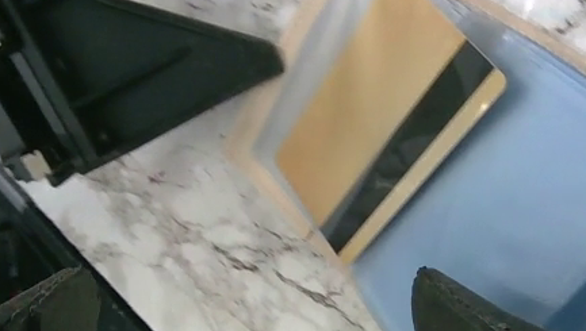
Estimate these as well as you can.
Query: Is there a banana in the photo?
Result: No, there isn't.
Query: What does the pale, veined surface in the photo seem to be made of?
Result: It seems to be made of marble or a marble-look material.
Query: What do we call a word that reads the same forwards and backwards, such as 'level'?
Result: It is called a palindrome.
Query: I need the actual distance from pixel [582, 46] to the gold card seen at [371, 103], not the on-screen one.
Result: Around 6.3 cm
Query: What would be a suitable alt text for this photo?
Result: A gold card with a black stripe beside a blue surface, with pale veined marble and dark objects nearby.
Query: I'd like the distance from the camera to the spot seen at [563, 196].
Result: Around 15.5 cm
